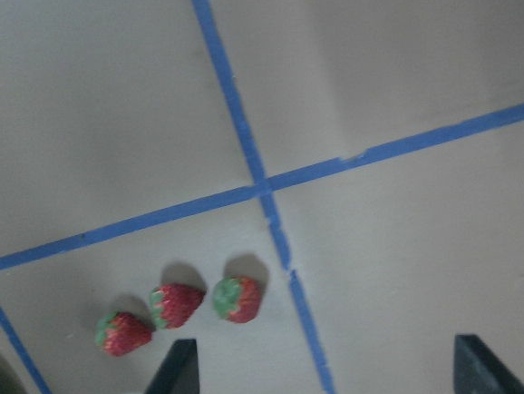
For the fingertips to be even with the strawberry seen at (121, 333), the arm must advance 133 millimetres.
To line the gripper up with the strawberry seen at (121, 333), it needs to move 134 millimetres left.
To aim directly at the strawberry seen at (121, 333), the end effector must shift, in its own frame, down.
